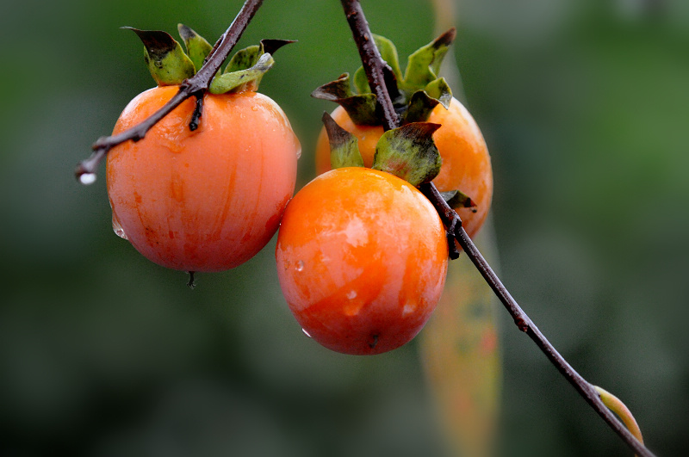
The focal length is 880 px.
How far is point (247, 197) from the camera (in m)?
0.253
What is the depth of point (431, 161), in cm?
26.5
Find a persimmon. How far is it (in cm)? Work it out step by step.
Position in the image: (202, 163)
Edge pixels: (190, 270), (209, 46)
Size in the image = √((209 - 190)² + (270 - 46)²) = 225 px
Actual size ≈ 6.4 cm
Distance = focal length × actual size / size in the image = 880 × 6.4 / 225 = 25.0 cm
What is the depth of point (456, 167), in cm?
29.8
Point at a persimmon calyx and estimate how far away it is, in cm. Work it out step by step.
Position in the image: (195, 57)
Edge pixels: (122, 27), (269, 67)
Size in the image = √((269 - 122)² + (67 - 27)²) = 152 px
Actual size ≈ 4.5 cm
Distance = focal length × actual size / size in the image = 880 × 4.5 / 152 = 26.1 cm
